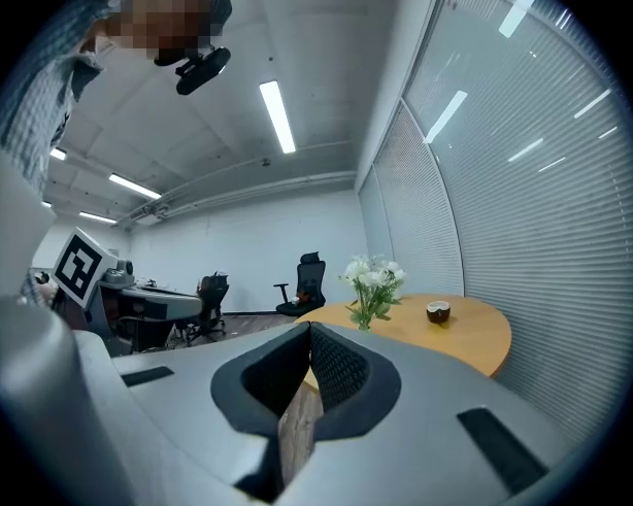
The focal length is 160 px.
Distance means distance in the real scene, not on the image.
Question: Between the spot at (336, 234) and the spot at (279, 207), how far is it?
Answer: Approximately 1.38 m

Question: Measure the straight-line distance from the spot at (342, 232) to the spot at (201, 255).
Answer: Approximately 3.45 m

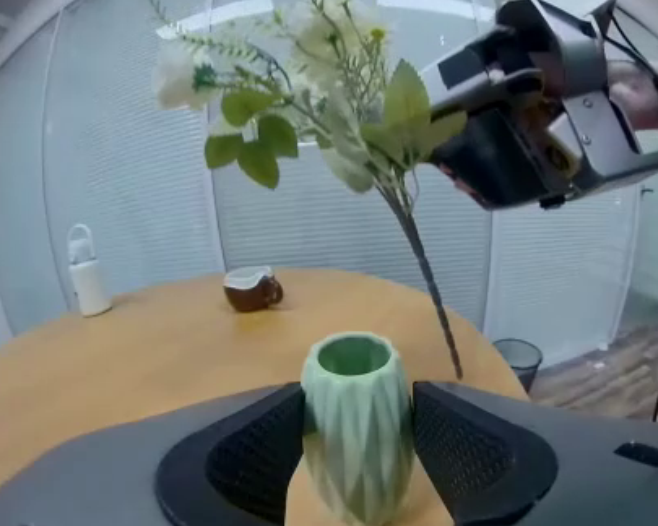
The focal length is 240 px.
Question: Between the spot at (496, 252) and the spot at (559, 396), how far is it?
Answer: Approximately 0.91 m

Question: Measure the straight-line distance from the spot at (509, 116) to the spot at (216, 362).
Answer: Approximately 0.39 m

